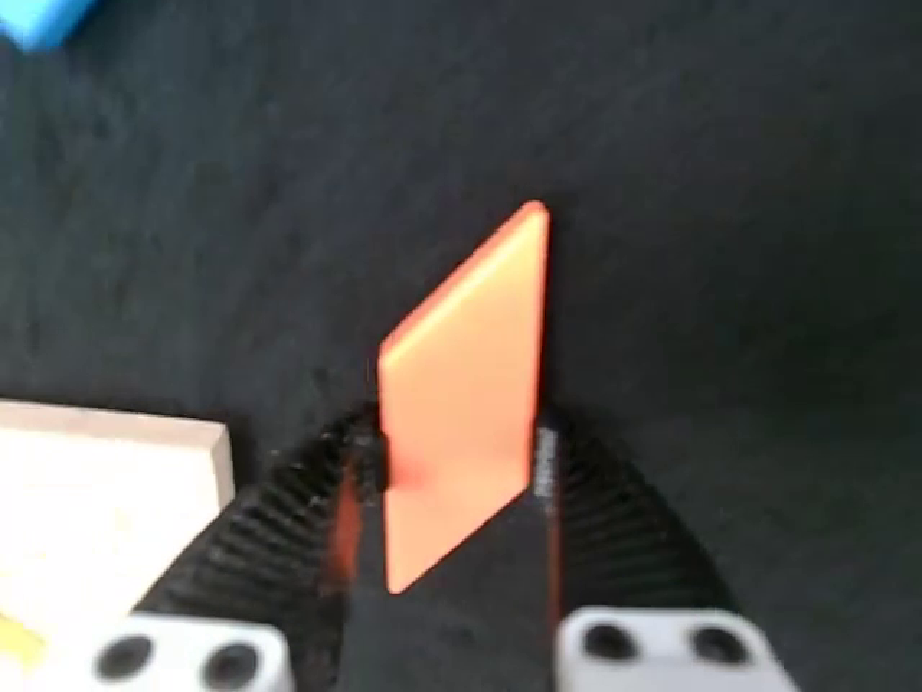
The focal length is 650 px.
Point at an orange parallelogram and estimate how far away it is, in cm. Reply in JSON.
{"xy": [458, 366], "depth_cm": 11.2}
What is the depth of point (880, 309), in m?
0.112
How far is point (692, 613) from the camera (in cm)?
7.8
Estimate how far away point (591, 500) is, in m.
0.098
